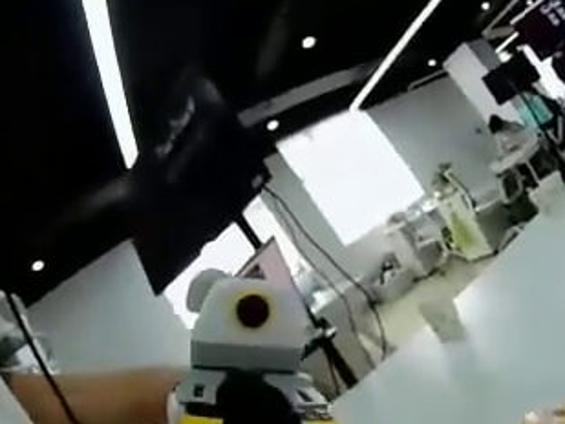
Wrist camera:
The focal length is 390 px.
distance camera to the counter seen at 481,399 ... 14.8 in
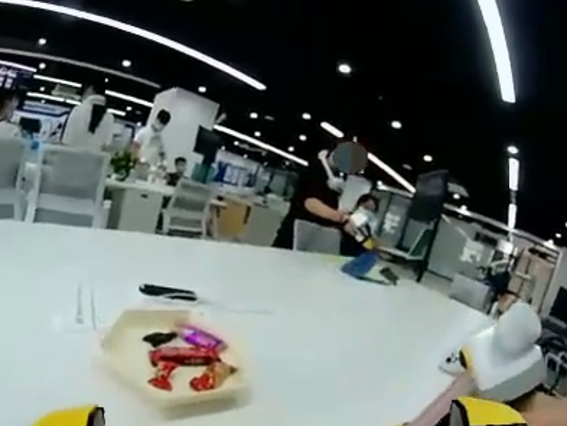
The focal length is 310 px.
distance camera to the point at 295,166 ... 218.4 in
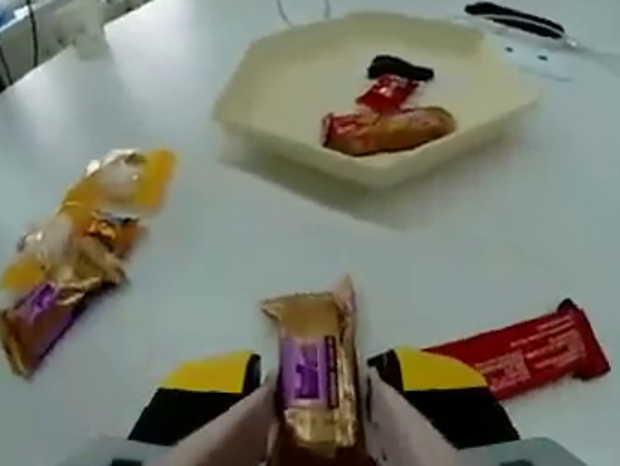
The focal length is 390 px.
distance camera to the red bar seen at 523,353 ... 4.7 in
